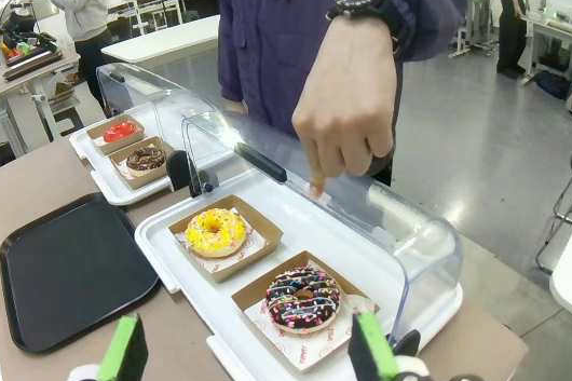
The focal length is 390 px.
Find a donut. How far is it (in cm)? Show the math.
Location: (302, 297)
Opposite edges: (269, 309), (340, 291)
Size in pixels = sqrt((340 - 269)^2 + (309 - 291)^2) = 73 px
True size ≈ 9.1 cm
Depth = focal length * true size / size in pixels = 390 * 9.1 / 73 = 48.6 cm
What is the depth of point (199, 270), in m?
0.57
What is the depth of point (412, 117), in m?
2.57
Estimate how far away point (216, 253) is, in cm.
57.0
